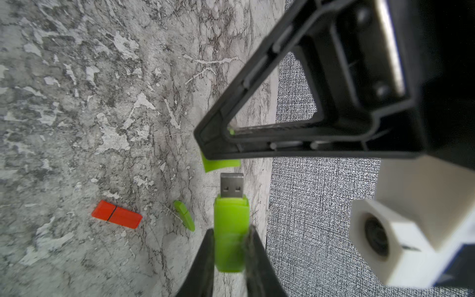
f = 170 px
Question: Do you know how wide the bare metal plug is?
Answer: Looks like 1.2 centimetres.

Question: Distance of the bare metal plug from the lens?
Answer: Approximately 8.8 centimetres.

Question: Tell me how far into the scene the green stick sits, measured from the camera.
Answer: Looks like 8.5 centimetres.

